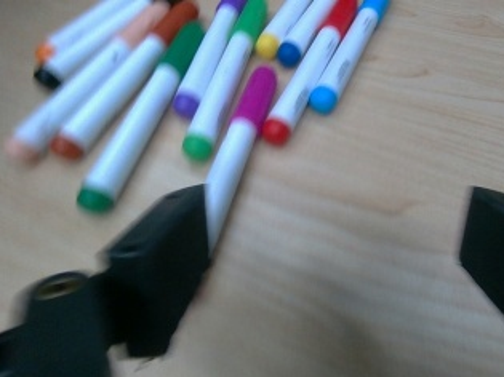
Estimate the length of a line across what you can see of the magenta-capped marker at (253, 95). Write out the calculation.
Real span ≈ 1.6 cm
Endpoints: (243, 91), (271, 103)
Apparent span = sqrt((271 - 243)^2 + (103 - 91)^2) = 30 px
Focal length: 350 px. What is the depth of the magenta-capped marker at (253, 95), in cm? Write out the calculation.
Depth = focal length * real span / apparent span = 350 * 1.6 / 30 = 18.7 cm
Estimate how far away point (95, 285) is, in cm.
6.1
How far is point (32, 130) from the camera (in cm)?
17.1
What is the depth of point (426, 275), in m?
0.150
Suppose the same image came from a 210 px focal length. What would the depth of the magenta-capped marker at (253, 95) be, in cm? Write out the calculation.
Depth = focal length * real span / apparent span = 210 * 1.6 / 30 = 11.2 cm
